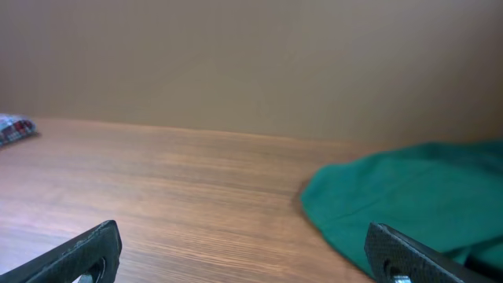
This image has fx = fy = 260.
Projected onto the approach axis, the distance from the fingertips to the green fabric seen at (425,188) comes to 0.22 metres.
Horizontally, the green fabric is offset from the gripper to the right.
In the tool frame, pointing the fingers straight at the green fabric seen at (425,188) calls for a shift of 0.24 metres right and 0.13 metres down.
